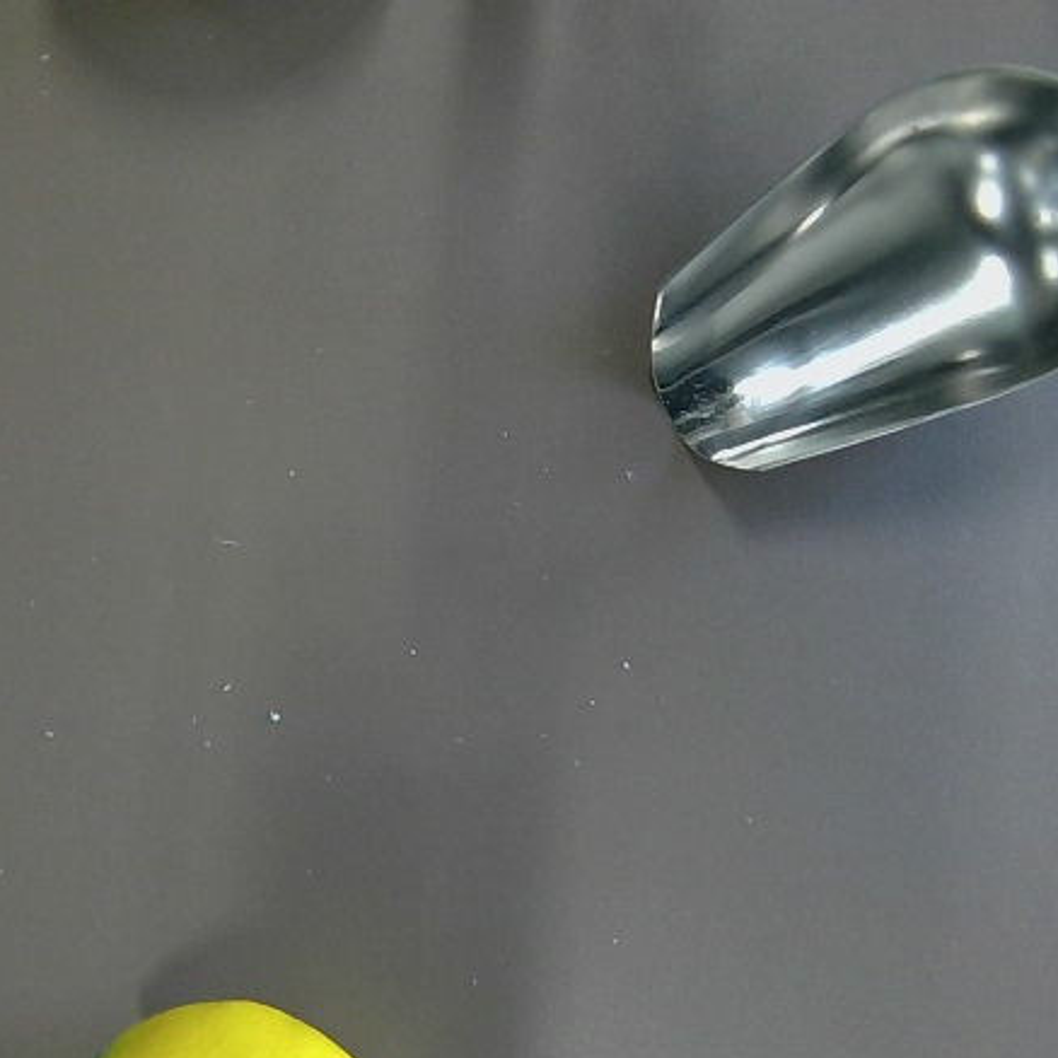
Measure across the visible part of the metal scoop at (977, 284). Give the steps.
Physical size ≈ 9.6 cm
Opposite edges: (902, 96), (1019, 387)
Apparent size = √((1019 - 902)² + (387 - 96)²) = 314 px
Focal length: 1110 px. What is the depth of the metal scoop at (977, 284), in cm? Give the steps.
Distance = focal length · physical size / apparent size = 1110 · 9.6 / 314 = 33.9 cm
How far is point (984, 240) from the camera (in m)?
0.337
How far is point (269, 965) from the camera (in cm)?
37.0
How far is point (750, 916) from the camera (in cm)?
35.3
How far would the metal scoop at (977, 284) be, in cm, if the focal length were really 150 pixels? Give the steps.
Distance = focal length · physical size / apparent size = 150 · 9.6 / 314 = 4.6 cm
